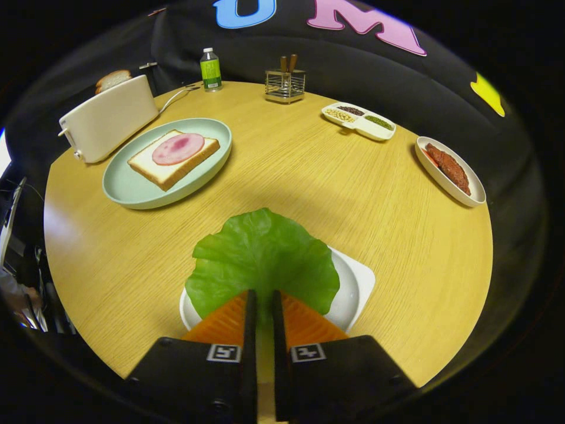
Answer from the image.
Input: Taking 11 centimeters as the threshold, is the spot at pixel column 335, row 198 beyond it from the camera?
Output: Yes
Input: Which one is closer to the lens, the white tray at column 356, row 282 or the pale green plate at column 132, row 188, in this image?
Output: The white tray
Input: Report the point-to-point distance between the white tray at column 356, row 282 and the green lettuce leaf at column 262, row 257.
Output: 8.5 centimeters
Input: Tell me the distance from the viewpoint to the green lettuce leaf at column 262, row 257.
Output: 15.0 centimeters
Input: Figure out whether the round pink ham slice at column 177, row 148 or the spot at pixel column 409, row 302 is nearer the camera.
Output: The spot at pixel column 409, row 302
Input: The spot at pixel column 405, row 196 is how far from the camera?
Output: 23.0 centimeters
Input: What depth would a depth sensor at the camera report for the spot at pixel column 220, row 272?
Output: 14.0 centimeters
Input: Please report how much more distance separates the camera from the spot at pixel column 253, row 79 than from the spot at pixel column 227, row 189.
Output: 34.1 centimeters
